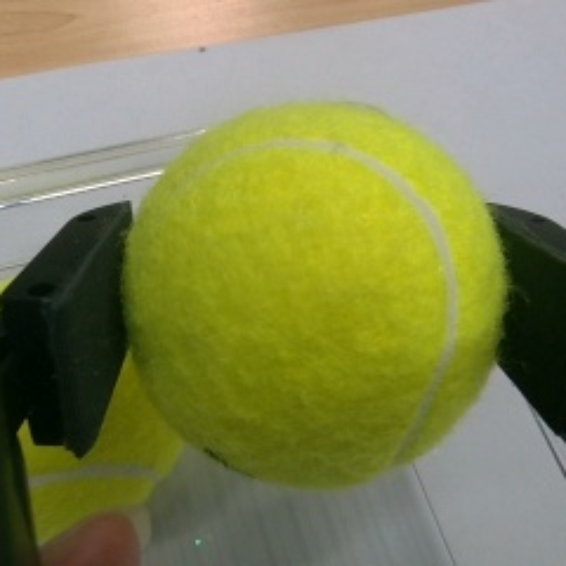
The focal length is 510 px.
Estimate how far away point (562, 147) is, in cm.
24.0
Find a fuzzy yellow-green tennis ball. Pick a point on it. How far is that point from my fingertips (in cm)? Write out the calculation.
Where the fingertips would meet: at (293, 260), depth ≈ 10.8 cm
Fuzzy yellow-green tennis ball: at (307, 288), depth ≈ 7.5 cm
Ahead = object depth − fingertip depth = 7.5 − 10.8 = -3.3 cm
Right of the fingertips ≈ 0.1 cm
Down from the fingertips ≈ 0.5 cm
Distance = √(ahead² + right² + down²) = √((-3.3)² + 0.1² + 0.5²) = 3.3 cm
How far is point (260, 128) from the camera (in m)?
0.085
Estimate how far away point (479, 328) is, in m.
0.082
